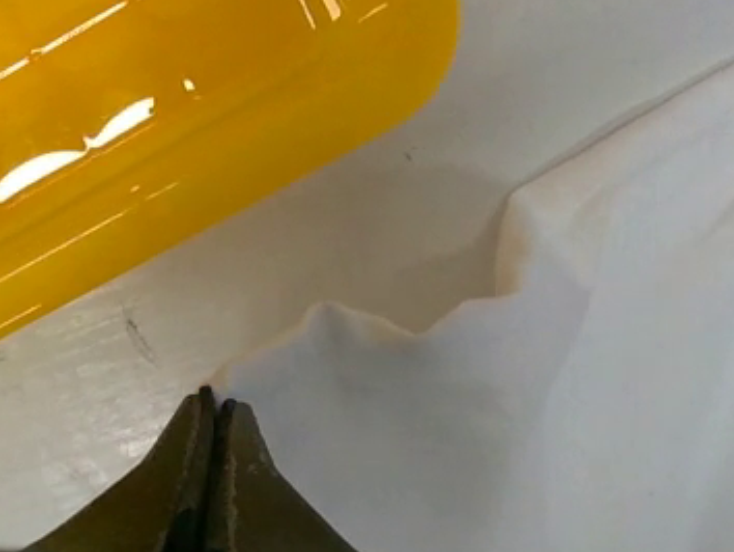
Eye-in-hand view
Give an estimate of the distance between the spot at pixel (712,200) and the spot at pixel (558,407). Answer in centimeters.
approx. 6.5 cm

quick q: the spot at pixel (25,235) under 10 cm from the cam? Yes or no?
no

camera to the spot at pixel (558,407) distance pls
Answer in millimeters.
approx. 225 mm

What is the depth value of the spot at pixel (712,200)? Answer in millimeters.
approx. 218 mm

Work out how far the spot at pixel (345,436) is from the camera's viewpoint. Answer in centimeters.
approx. 21.1 cm

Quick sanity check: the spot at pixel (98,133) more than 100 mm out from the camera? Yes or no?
yes

